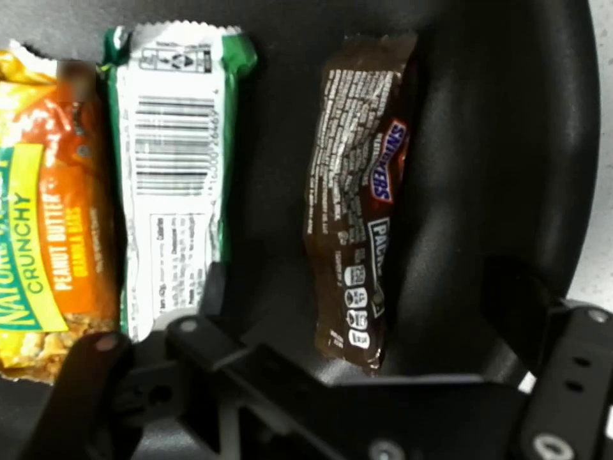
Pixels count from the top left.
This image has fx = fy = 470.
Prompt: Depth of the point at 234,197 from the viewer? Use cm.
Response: 18 centimetres.

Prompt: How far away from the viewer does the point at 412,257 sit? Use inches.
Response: 8 inches.

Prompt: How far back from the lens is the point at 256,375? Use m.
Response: 0.09 metres.

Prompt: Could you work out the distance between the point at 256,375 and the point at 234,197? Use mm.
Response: 104 millimetres.

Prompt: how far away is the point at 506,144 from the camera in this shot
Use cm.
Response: 18 centimetres.

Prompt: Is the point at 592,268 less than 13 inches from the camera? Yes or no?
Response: Yes.

